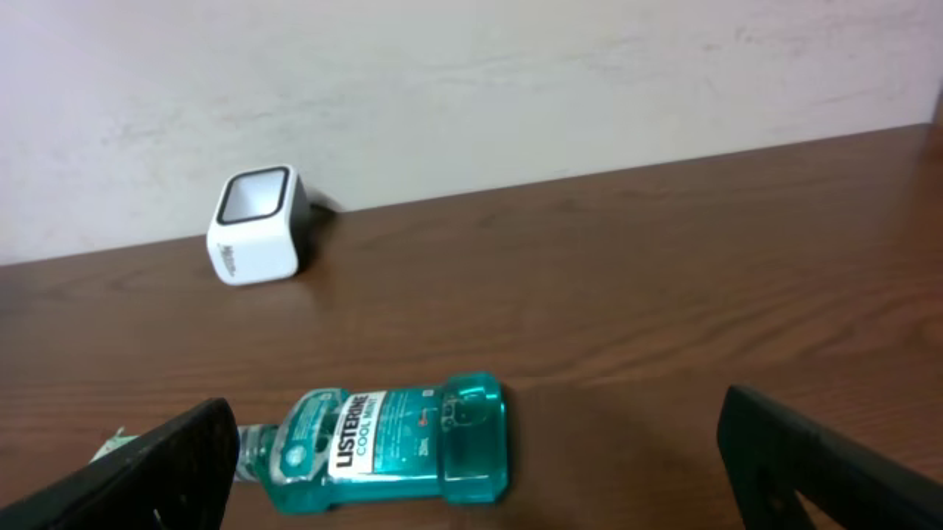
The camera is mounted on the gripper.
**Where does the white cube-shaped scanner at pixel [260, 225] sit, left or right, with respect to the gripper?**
left

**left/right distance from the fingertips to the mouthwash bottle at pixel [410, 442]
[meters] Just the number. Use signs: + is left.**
+0.03

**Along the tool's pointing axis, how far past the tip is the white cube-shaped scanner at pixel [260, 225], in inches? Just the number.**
15

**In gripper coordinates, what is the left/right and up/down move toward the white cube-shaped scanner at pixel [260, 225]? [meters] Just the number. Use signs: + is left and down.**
[+0.21, +0.09]

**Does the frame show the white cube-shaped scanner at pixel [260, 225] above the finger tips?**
yes

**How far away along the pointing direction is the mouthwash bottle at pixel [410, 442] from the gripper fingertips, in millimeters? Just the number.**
117

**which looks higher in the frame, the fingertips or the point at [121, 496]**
the fingertips

